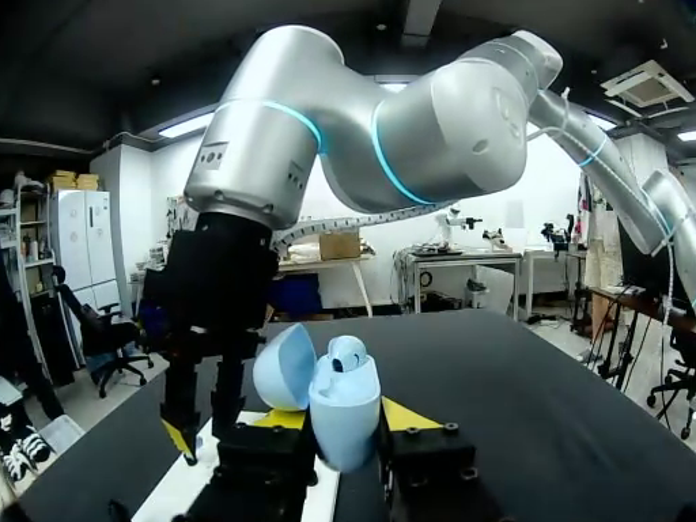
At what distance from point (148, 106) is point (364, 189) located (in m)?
4.080

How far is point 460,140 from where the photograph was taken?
6.08 inches

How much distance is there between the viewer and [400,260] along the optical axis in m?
2.724

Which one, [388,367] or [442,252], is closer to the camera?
[388,367]

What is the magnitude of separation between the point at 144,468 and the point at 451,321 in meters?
0.601

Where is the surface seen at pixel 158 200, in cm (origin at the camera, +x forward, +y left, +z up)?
(325.9, 258.1, 89.9)

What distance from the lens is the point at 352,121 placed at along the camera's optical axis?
20.2 cm

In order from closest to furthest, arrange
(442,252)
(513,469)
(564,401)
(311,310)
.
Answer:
1. (513,469)
2. (564,401)
3. (442,252)
4. (311,310)

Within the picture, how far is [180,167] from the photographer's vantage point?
3.222 metres

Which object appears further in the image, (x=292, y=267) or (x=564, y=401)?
(x=292, y=267)

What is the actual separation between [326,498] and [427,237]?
9.866 ft

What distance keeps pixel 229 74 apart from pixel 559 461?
3.725 m

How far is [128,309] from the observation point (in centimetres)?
269.0

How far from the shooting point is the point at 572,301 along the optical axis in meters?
2.743

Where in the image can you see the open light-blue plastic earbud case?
[343, 388]

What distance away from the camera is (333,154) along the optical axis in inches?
8.97

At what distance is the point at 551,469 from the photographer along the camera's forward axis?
0.149m

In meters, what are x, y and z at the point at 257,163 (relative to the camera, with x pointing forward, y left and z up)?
(0.176, 0.059, 0.065)
